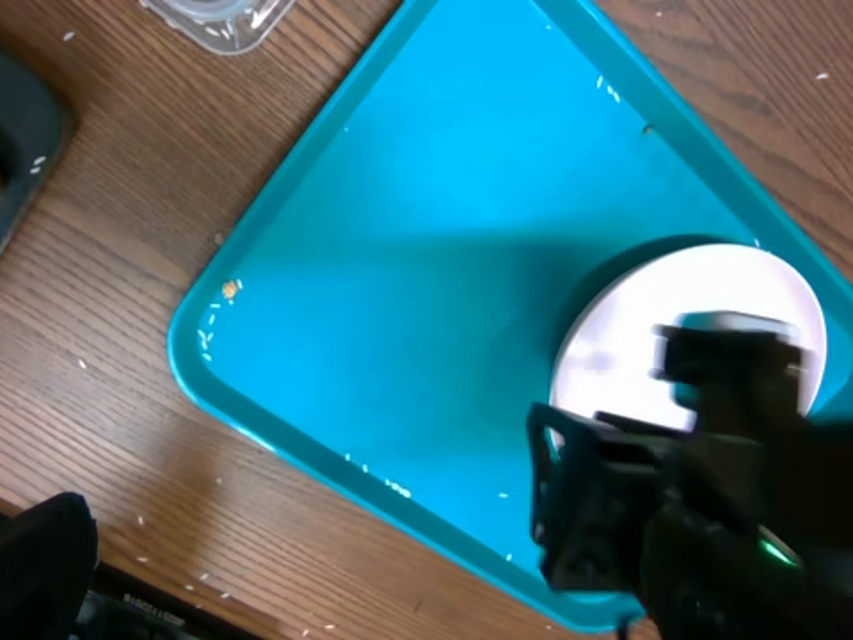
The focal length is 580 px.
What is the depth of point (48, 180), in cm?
30.0
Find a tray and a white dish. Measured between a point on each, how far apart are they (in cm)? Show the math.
Tray: at (505, 166), depth ≈ 32.5 cm
White dish: at (715, 276), depth ≈ 36.1 cm
Gap across the image ≈ 15.3 cm
Depth gap = 36.1 - 32.5 = 3.6 cm
Straight-line distance = √(gap across the image² + depth gap²) = √(15.3² + 3.6²) = 15.7 cm
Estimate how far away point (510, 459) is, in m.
0.393
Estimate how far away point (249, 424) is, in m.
0.350
